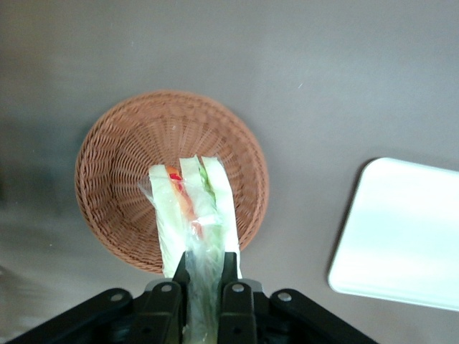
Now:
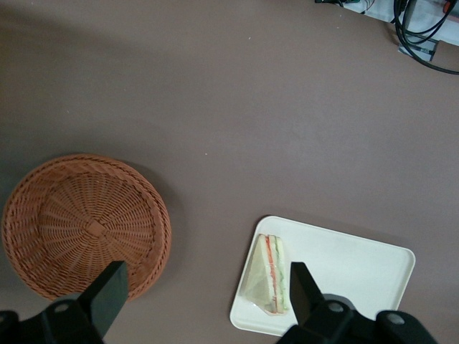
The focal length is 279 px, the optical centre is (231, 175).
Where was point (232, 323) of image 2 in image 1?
[330, 286]
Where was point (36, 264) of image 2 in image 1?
[114, 227]
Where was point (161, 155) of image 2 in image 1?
[245, 90]
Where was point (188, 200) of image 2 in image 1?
[279, 144]
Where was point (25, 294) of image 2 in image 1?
[104, 261]
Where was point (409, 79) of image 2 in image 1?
out of view
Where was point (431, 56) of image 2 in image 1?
out of view
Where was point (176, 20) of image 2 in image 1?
out of view
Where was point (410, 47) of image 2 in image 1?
out of view
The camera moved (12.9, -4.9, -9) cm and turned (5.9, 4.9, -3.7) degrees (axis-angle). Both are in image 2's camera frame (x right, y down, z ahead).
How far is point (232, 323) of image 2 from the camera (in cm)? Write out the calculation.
In image 1: (330, 286)
Lens distortion: small
Without the rotation = (330, 286) rotated by (-5.9, -4.9, 3.7) degrees = (300, 323)
Shift in x = 300 - 232 = 68 px
Pixels from centre = 300 - 231 = 69 px
Depth = (focal length * move right - pixels from centre * move ahead) / shift = (279 * 12.9 - 69 * (-9)) / 68 = (3599.1 - (-621)) / 68 = 4220.1 / 68 = 62.1 cm
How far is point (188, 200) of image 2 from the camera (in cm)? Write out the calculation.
In image 1: (279, 144)
Lens distortion: small
Without the rotation = (279, 144) rotated by (-5.9, -4.9, 3.7) degrees = (255, 175)
Shift in x = 255 - 188 = 67 px
Pixels from centre = 255 - 231 = 24 px
Depth = (focal length * move right - pixels from centre * move ahead) / shift = (279 * 12.9 - 24 * (-9)) / 67 = (3599.1 - (-216)) / 67 = 3815.1 / 67 = 56.9 cm
